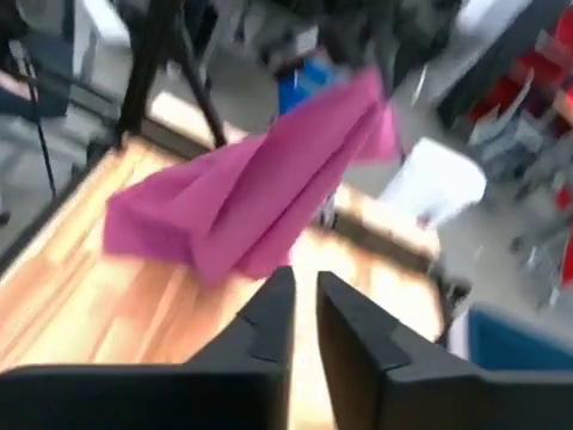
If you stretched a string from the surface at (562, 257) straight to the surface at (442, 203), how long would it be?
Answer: 57.5 in.
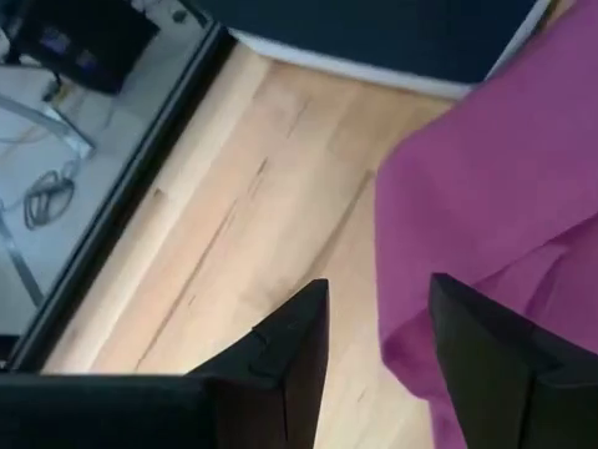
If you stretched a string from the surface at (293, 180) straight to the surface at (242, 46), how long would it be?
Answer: 5.7 in.
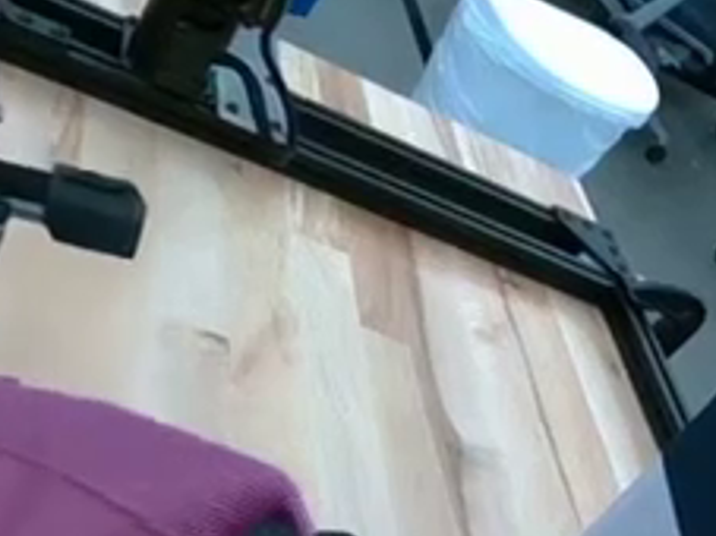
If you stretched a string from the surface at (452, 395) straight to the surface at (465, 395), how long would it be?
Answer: 0.4 in.
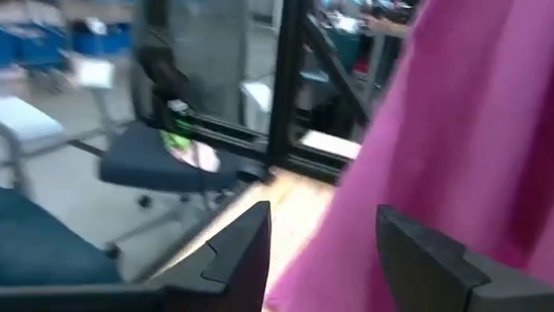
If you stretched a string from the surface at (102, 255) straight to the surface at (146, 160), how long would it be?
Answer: 21.2 in.
